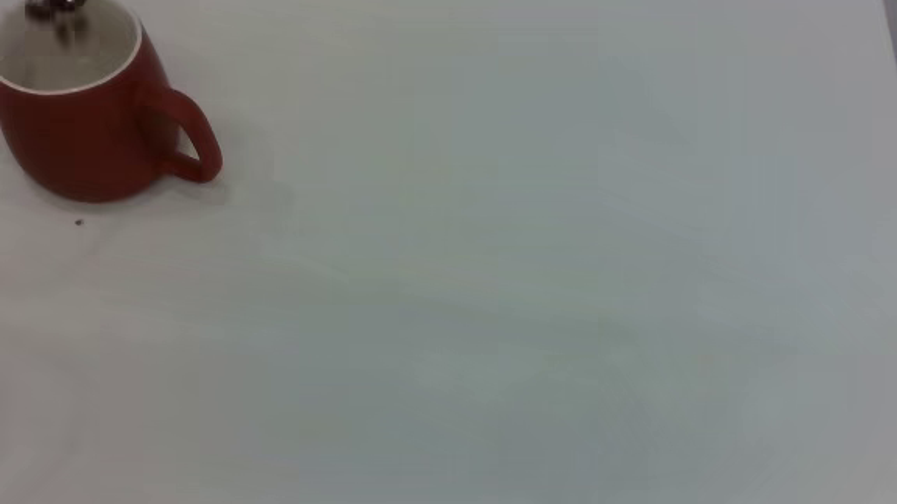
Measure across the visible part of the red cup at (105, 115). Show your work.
Physical size ≈ 10.0 cm
Edges: (85, 6), (121, 196)
Size in the image = √((121 - 85)² + (196 - 6)²) = 193 px
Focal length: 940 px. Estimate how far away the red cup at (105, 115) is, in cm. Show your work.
Distance = focal length × physical size / size in the image = 940 × 10.0 / 193 = 48.7 cm
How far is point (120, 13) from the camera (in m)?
0.502
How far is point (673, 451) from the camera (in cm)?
49.4
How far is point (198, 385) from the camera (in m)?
0.492
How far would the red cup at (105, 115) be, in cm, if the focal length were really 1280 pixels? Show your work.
Distance = focal length × physical size / size in the image = 1280 × 10.0 / 193 = 66.3 cm
